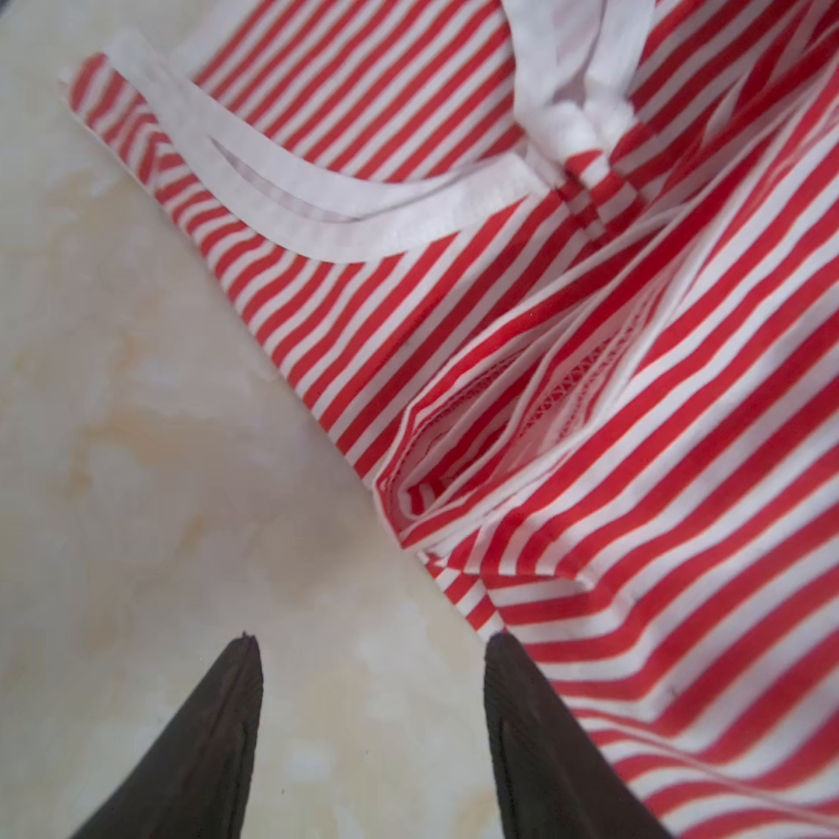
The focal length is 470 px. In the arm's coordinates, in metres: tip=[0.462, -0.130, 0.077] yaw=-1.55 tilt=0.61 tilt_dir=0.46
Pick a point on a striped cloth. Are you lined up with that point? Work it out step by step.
Striped cloth: at (627, 284)
Going straight down, the gripper lands at: (414, 589)
Gap right in the image ≈ 0.061 m
Gap up in the image ≈ 0.083 m
Image right, in the arm's axes = (cos(yaw), sin(yaw)) = (cos(-1.55), sin(-1.55)) = (0.021, -1.000)
Image up, in the arm's axes = (-sin(yaw), cos(yaw)) = (1.000, 0.021)
Move = gap right × image right + gap up × image up = 0.061 × (0.021, -1.000) + 0.083 × (1.000, 0.021) = (0.084, -0.059) m
New position = tip + move = (0.462, -0.130) + (0.084, -0.059) = (0.546, -0.189) m
Distance to move = √(0.084² + (-0.059)²) = 0.103 m
Lined up (within 0.02 m)? 0.103 ≥ 0.02, so no
